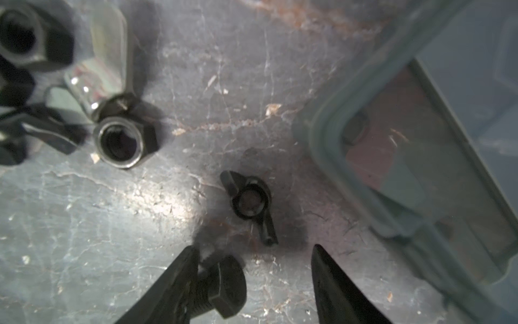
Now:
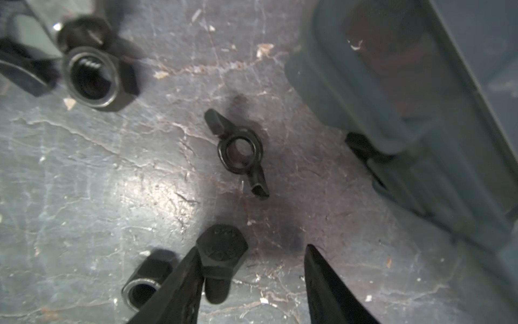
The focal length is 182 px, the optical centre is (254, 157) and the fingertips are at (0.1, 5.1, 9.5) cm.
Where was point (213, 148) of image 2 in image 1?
[225, 196]
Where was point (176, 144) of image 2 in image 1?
[191, 192]
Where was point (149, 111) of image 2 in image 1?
[168, 164]
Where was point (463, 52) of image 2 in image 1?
[455, 113]
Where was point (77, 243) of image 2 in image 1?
[97, 282]
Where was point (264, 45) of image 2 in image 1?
[272, 105]
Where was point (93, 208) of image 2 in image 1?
[113, 250]
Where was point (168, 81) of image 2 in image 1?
[185, 137]
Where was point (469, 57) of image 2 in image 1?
[460, 117]
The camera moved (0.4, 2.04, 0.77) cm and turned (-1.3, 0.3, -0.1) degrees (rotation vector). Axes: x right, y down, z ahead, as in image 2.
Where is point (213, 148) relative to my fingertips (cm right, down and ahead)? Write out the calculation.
Match in image 1: (225, 196)
Lens distortion: small, but non-square pixels can throw off triangulation
Depth: about 8.8 cm
Right of the camera = (x - centre x) * depth / focal length = (213 - 254) * 8.8 / 182 = -2.0 cm
Down from the camera = (y - centre y) * depth / focal length = (148 - 157) * 8.8 / 182 = -0.4 cm
From the fingertips = (right, down, depth) - fingertips = (-2.0, -0.4, 8.8) - (0.1, 5.1, 9.5) = (-2.1, -5.5, -0.7) cm
Would the fingertips close on that exact spot? no
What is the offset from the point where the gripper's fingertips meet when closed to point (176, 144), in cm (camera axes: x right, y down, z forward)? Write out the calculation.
Match in image 1: (191, 192)
Lens distortion: small, but non-square pixels can throw off triangulation
Depth: about 8.6 cm
Right of the camera = (x - centre x) * depth / focal length = (176 - 254) * 8.6 / 182 = -3.7 cm
Down from the camera = (y - centre y) * depth / focal length = (144 - 157) * 8.6 / 182 = -0.6 cm
From the fingertips = (right, down, depth) - fingertips = (-3.7, -0.6, 8.6) - (0.1, 5.1, 9.5) = (-3.8, -5.7, -0.9) cm
Would the fingertips close on that exact spot? no
